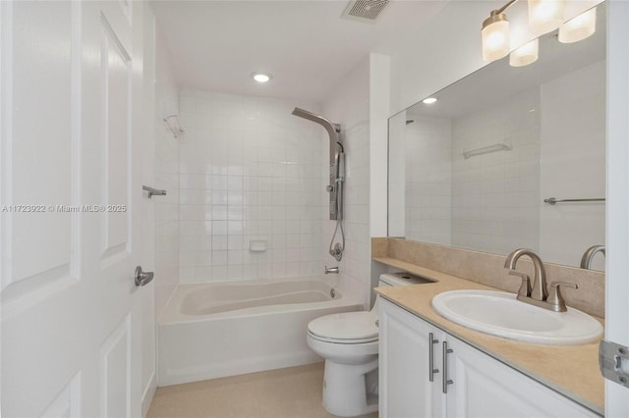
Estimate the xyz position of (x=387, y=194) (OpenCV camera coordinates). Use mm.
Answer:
(570, -111, 2268)

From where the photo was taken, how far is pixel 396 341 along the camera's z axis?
122 centimetres

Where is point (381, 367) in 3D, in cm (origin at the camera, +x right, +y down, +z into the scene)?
(31, 72, 133)

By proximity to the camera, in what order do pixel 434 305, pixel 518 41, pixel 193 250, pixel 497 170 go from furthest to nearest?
pixel 193 250 → pixel 497 170 → pixel 518 41 → pixel 434 305

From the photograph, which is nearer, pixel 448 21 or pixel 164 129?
pixel 448 21

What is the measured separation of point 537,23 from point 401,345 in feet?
4.56

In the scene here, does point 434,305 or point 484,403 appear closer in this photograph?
point 484,403

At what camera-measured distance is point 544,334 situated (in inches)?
32.0

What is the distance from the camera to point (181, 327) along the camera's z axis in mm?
2002

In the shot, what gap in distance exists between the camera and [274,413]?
1697 mm

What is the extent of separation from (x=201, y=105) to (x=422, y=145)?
216cm

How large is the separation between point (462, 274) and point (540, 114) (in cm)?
87

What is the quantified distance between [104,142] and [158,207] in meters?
1.38

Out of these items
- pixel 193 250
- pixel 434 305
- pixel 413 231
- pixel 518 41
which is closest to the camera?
pixel 434 305

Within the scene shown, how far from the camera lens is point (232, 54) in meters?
2.25

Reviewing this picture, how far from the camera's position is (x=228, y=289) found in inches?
114

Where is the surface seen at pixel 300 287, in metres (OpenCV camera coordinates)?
(-0.15, 0.84, 3.10)

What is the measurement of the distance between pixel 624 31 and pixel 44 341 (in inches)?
41.2

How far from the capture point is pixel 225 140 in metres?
3.01

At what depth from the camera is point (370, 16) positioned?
5.85ft

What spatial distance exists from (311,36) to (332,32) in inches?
6.0

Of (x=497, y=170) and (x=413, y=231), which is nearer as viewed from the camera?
(x=497, y=170)

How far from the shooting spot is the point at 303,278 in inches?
126
